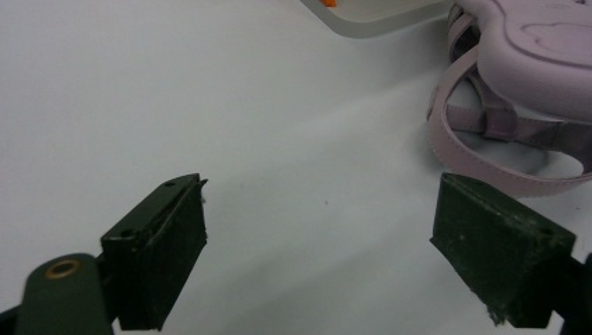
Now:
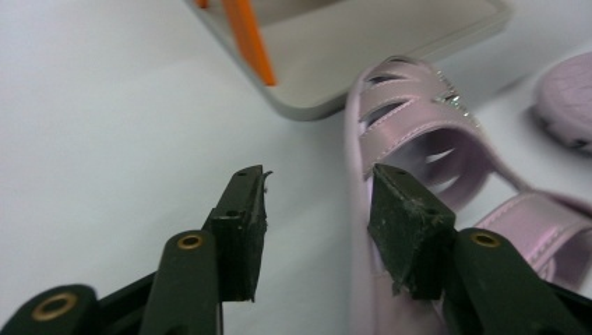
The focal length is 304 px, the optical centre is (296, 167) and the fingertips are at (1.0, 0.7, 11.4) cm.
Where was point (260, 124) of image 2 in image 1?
[318, 51]
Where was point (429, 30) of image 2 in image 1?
out of view
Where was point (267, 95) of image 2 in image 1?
[326, 15]
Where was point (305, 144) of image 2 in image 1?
[368, 63]
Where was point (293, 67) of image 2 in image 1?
out of view
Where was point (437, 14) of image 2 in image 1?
out of view
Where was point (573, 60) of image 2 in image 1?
out of view
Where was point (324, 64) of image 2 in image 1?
out of view
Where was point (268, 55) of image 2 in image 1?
out of view
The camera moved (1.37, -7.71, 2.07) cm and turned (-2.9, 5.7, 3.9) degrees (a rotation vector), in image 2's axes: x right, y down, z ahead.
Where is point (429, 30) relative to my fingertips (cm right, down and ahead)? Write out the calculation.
Same point in image 1: out of view, so can't triangulate
Depth by eye ≈ 25.0 cm
Right of the camera ≈ 11.1 cm
Down from the camera ≈ -11.4 cm
Offset = (right, down, depth) - fingertips = (11.1, -11.4, 25.0) - (1.0, 0.7, 11.4) = (10.1, -12.1, 13.6) cm
Between the fingers? no
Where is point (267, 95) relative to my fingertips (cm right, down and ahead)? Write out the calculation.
Same point in image 1: (326, 15)
Lens distortion: small
Without the rotation = (326, 15) rotated by (2.9, -5.7, -3.9) degrees = (285, -5)
Shift in y = -5 - 95 = -100 px
Pixels from centre = -5 - 167 = -172 px
Depth = (focal length * move down - pixels from centre * move ahead) / shift = (304 * (-7.71) - (-172) * 2.07) / (-100) = (-2343.84 - (-356.04)) / (-100) = -1987.8 / (-100) = 19.9 cm
Right of the camera = (x - centre x) * depth / focal length = (267 - 296) * 19.9 / 304 = -1.9 cm
Down from the camera = (y - centre y) * depth / focal length = (95 - 167) * 19.9 / 304 = -4.7 cm
Offset = (right, down, depth) - fingertips = (-1.9, -4.7, 19.9) - (1.0, 0.7, 11.4) = (-2.9, -5.4, 8.5) cm
Between the fingers? no
